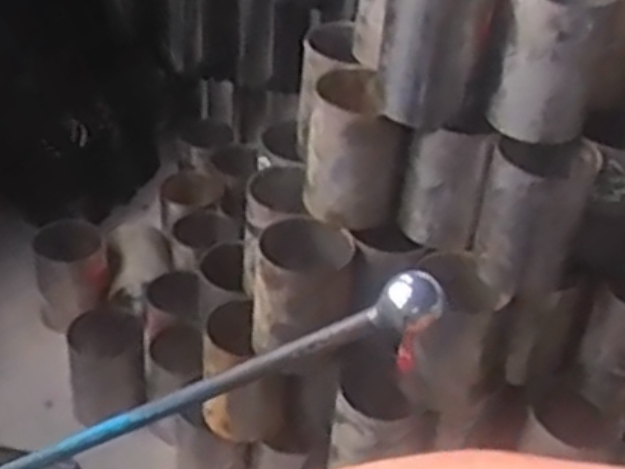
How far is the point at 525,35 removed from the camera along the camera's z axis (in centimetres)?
80.4

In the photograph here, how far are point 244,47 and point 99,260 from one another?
0.469 meters

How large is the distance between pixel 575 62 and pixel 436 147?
0.143m

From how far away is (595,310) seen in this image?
91.4 centimetres

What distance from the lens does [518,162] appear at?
32.32 inches

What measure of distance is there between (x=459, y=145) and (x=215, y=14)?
80.0cm

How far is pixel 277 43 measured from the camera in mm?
1569

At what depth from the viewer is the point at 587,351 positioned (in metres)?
0.946

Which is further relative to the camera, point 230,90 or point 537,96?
point 230,90

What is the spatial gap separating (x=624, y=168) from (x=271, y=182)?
0.362 metres

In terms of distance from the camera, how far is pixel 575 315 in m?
0.931

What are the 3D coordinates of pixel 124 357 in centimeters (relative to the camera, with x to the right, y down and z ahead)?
(-22.5, 14.9, 117.2)

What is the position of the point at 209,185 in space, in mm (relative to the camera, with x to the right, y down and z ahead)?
(-152, -73, 1446)

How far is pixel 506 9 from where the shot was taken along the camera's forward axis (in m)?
0.798

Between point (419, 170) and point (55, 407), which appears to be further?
point (55, 407)

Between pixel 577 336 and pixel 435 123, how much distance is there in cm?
26.1

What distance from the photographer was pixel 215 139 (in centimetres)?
152.1

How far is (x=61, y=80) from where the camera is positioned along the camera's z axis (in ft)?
4.850

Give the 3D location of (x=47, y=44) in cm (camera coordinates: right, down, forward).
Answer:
(-39.4, -28.3, 145.6)

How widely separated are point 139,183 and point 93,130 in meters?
0.133

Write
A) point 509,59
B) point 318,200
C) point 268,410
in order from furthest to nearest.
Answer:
point 268,410
point 318,200
point 509,59

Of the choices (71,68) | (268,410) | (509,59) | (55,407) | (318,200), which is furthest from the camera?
(71,68)

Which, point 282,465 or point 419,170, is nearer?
point 419,170
